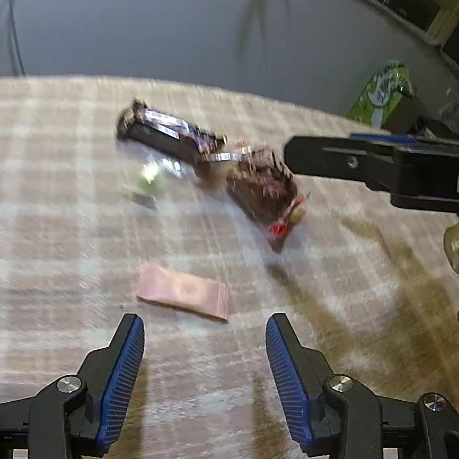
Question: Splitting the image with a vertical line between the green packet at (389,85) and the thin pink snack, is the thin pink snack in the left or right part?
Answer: left

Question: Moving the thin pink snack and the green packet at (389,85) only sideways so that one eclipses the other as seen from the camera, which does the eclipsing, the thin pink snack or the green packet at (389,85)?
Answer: the thin pink snack

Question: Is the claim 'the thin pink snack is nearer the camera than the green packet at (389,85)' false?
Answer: no

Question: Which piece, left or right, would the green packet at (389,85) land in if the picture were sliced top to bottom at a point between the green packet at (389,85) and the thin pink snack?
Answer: right

